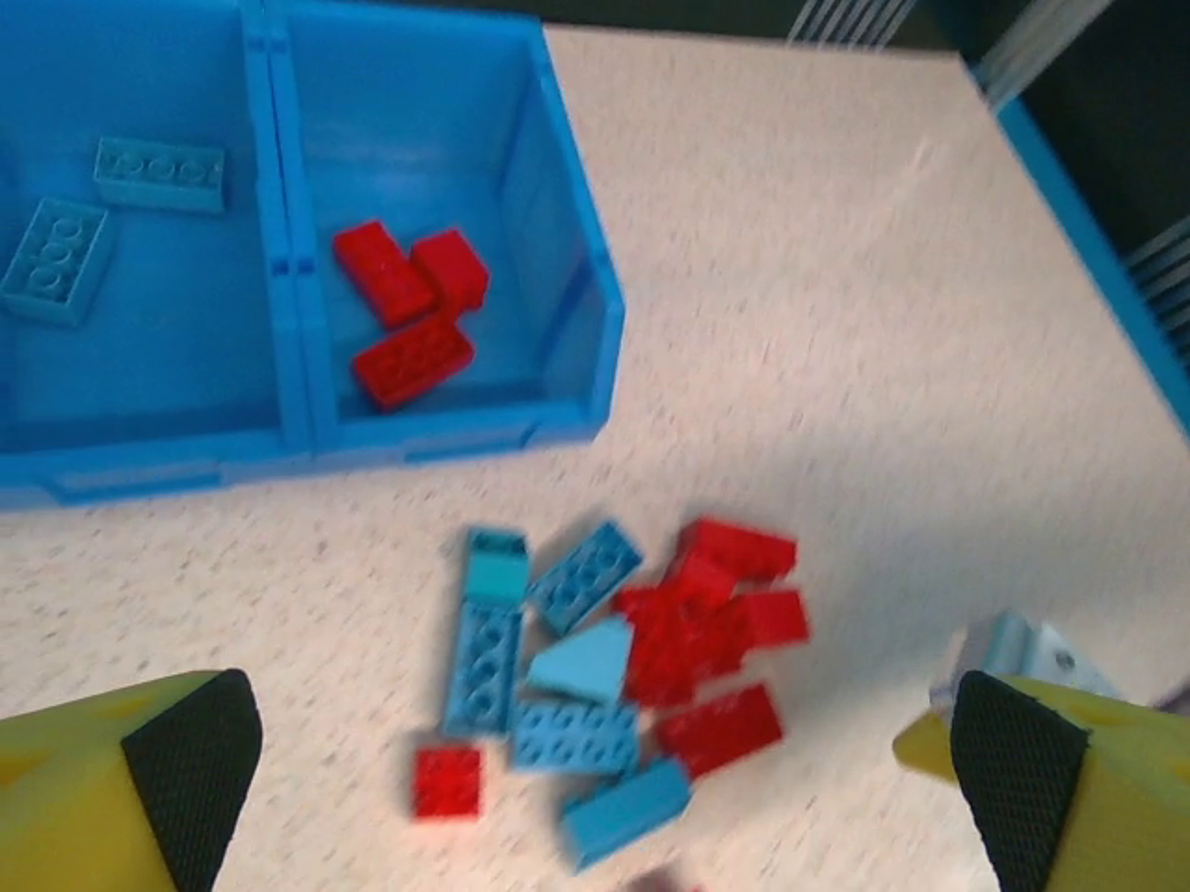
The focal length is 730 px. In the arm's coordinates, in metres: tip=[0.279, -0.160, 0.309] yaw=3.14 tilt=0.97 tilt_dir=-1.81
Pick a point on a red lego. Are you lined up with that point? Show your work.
Red lego: pixel (449, 772)
Where the gripper would land if it went straight down: (406, 771)
Offset right in the image ~ 0.018 m
Offset up in the image ~ 0.000 m
Image right, in the arm's axes = (cos(yaw), sin(yaw)) = (cos(3.14), sin(3.14)) = (-1.000, 0.002)
Image up, in the arm's axes = (-sin(yaw), cos(yaw)) = (-0.002, -1.000)
Move = offset right * image right + offset up * image up = 0.018 * (-1.000, 0.002) + 0.000 * (-0.002, -1.000) = (-0.018, 0.000) m
New position = tip + move = (0.279, -0.160) + (-0.018, 0.000) = (0.261, -0.160) m
Distance to move = sqrt((-0.018)**2 + 0.000**2) = 0.018 m
Lined up (within 0.02 m)? 0.018 < 0.02, so yes
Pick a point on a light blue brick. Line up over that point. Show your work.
Light blue brick: pixel (51, 279)
Where the gripper would land if it went straight down: (406, 771)
Offset right in the image ~ -0.212 m
Offset up in the image ~ 0.230 m
Image right, in the arm's axes = (cos(yaw), sin(yaw)) = (cos(3.14), sin(3.14)) = (-1.000, 0.002)
Image up, in the arm's axes = (-sin(yaw), cos(yaw)) = (-0.002, -1.000)
Move = offset right * image right + offset up * image up = -0.212 * (-1.000, 0.002) + 0.230 * (-0.002, -1.000) = (0.212, -0.230) m
New position = tip + move = (0.279, -0.160) + (0.212, -0.230) = (0.491, -0.390) m
Distance to move = sqrt(0.212**2 + (-0.230)**2) = 0.313 m
Already lined up (within 0.02 m)? 0.313 >= 0.02, so no
